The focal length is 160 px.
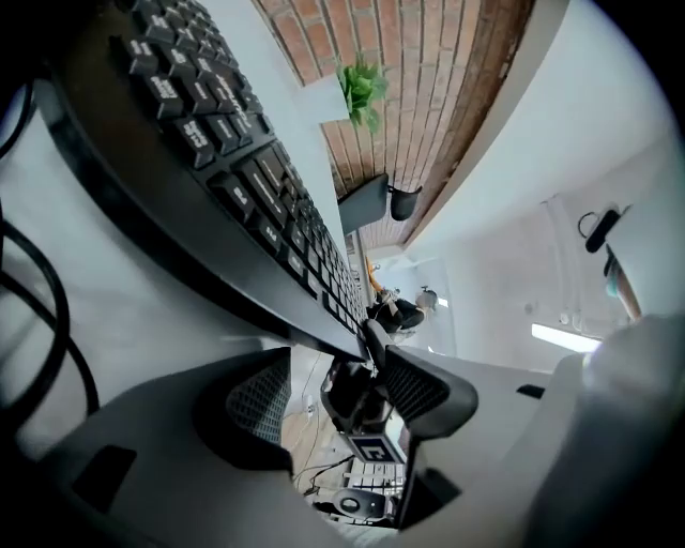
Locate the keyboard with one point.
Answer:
[214, 150]

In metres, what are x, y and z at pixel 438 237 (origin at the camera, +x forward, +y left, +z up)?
(1.987, -1.318, 0.469)

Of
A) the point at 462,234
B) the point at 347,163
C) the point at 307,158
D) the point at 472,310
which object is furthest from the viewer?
the point at 472,310

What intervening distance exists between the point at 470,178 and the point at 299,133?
0.906 metres

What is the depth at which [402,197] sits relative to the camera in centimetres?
79.6

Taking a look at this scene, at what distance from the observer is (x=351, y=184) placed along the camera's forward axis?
0.879 meters

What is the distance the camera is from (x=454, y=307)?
259.0cm

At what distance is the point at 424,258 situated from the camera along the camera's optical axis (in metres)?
2.850

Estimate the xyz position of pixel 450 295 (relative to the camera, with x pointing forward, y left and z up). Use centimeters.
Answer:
(262.0, -198.5, -44.5)

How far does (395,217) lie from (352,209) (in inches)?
13.70

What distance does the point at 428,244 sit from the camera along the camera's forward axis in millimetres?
2443

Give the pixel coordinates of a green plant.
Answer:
[364,85]

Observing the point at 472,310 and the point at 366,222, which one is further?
the point at 472,310

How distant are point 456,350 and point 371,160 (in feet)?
11.279

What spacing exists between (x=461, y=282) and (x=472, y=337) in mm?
1096

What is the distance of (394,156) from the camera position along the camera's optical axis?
0.680 metres

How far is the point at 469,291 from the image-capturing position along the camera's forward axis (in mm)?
2495

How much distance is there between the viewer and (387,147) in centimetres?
61.5

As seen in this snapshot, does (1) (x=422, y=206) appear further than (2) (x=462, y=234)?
No
